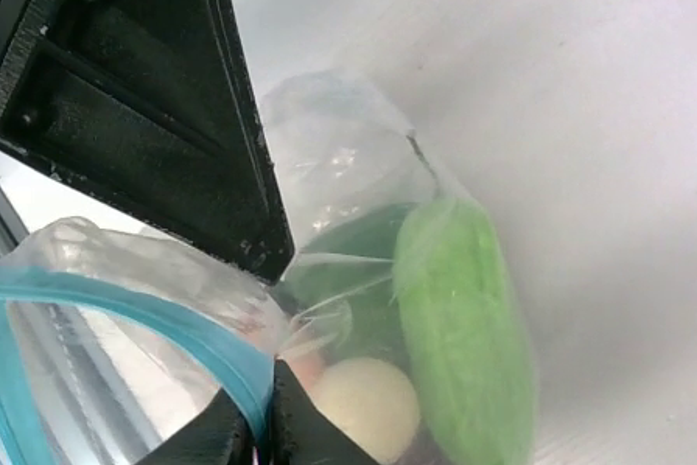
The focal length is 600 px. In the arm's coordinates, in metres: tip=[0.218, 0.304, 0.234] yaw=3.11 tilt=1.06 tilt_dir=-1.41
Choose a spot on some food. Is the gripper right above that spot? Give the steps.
Food: pixel (364, 397)
Spot straight below the gripper: (255, 374)
Gap right in the picture ≈ -0.001 m
Gap up in the picture ≈ -0.007 m
Picture right, in the arm's axes = (cos(yaw), sin(yaw)) = (cos(3.11), sin(3.11)) = (-1.000, 0.032)
Picture up, in the arm's axes = (-sin(yaw), cos(yaw)) = (-0.032, -1.000)
Move = gap right × picture right + gap up × picture up = -0.001 × (-1.000, 0.032) + (-0.007) × (-0.032, -1.000) = (0.001, 0.007) m
New position = tip + move = (0.218, 0.304) + (0.001, 0.007) = (0.219, 0.311) m
Length of the move = √(0.001² + 0.007²) = 0.007 m
Lined up (within 0.02 m)? 0.007 < 0.02, so yes
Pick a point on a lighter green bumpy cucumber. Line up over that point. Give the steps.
Lighter green bumpy cucumber: pixel (461, 319)
Spot straight below the gripper: (255, 374)
Gap right in the picture ≈ 0.050 m
Gap up in the picture ≈ 0.033 m
Picture right, in the arm's axes = (cos(yaw), sin(yaw)) = (cos(3.11), sin(3.11)) = (-1.000, 0.032)
Picture up, in the arm's axes = (-sin(yaw), cos(yaw)) = (-0.032, -1.000)
Move = gap right × picture right + gap up × picture up = 0.050 × (-1.000, 0.032) + 0.033 × (-0.032, -1.000) = (-0.051, -0.031) m
New position = tip + move = (0.218, 0.304) + (-0.051, -0.031) = (0.167, 0.273) m
Length of the move = √((-0.051)² + (-0.031)²) = 0.060 m
Lined up before moving (within 0.02 m)? 0.060 ≥ 0.02, so no
